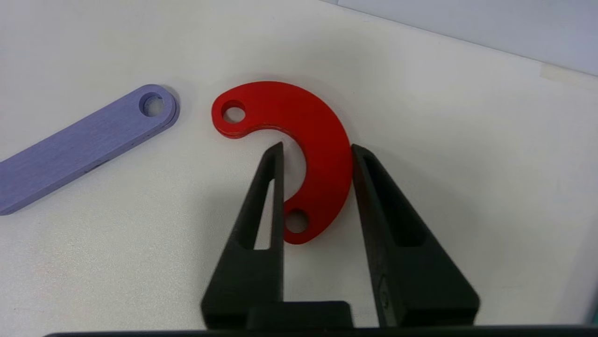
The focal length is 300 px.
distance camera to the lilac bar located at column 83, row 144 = 12.2 centimeters
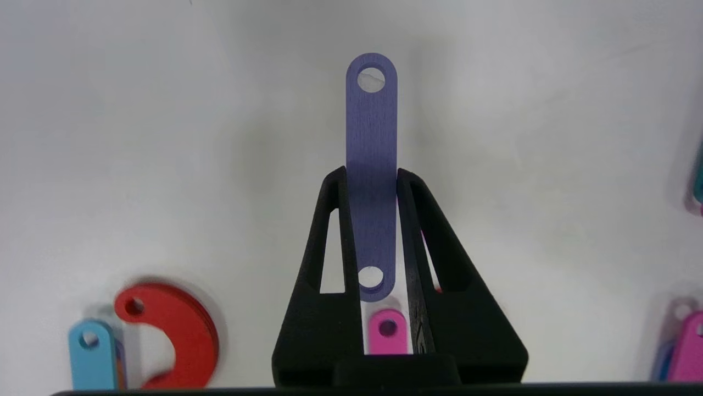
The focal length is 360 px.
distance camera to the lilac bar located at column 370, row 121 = 11.9 centimeters
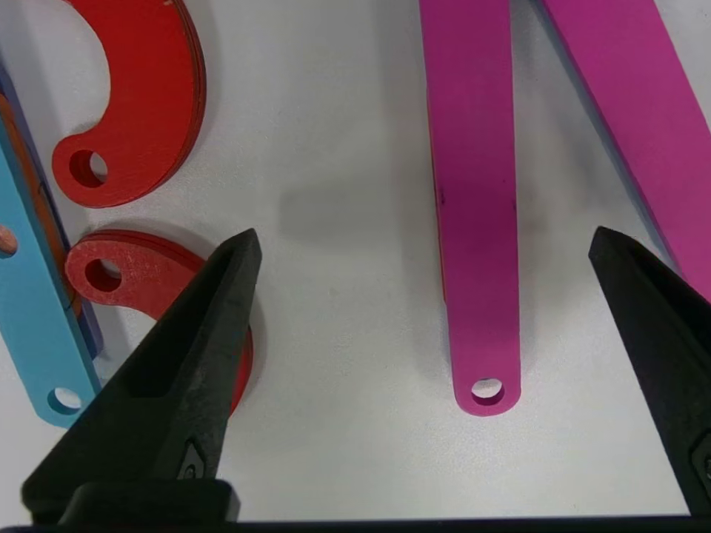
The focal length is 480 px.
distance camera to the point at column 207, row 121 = 12.8 centimeters
